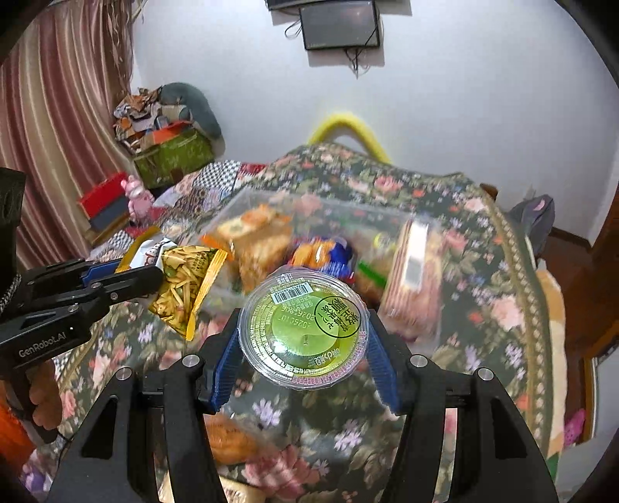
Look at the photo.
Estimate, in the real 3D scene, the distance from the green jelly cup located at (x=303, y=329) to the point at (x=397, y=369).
42 mm.

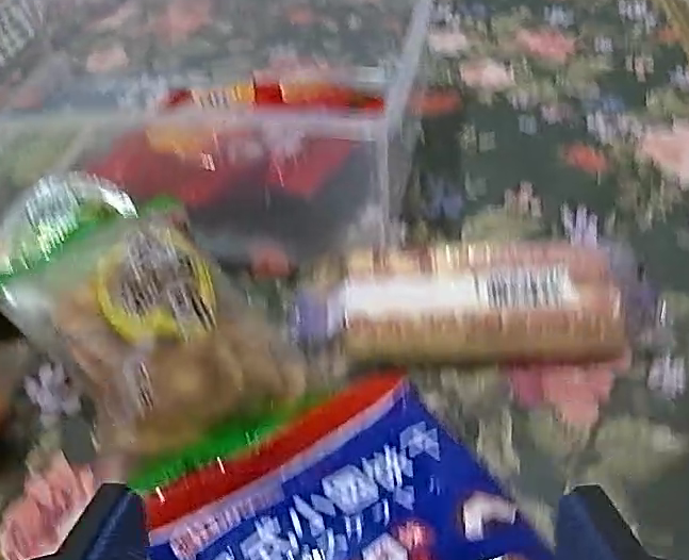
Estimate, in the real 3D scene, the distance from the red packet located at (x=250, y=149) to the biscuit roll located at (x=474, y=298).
87 mm.

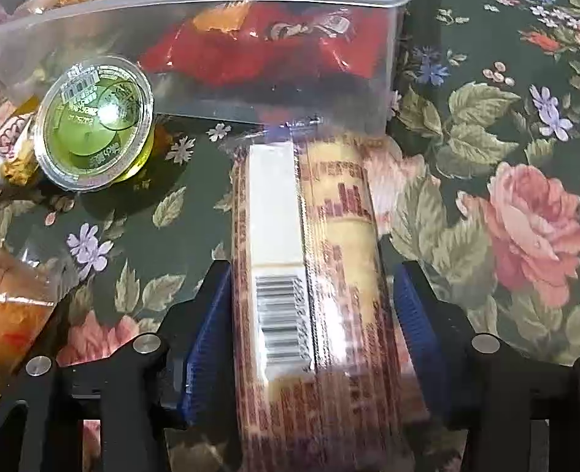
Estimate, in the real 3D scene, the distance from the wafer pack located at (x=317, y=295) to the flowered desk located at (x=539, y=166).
105 mm.

